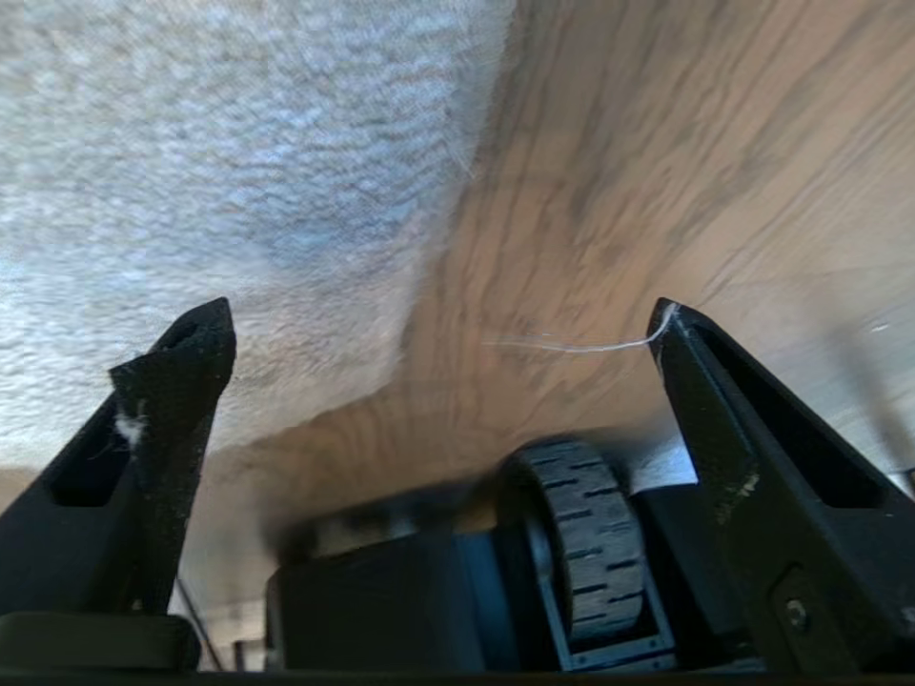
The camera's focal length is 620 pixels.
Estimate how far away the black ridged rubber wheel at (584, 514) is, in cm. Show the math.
Actual size ≈ 13.2 cm
Endpoints: (563, 440), (619, 632)
Size in the image = √((619 − 563)² + (632 − 440)²) = 200 px
Distance from the camera = focal length × actual size / size in the image = 620 × 13.2 / 200 = 40.9 cm
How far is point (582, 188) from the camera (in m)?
0.205
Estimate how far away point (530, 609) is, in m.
0.443
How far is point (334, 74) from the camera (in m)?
0.143
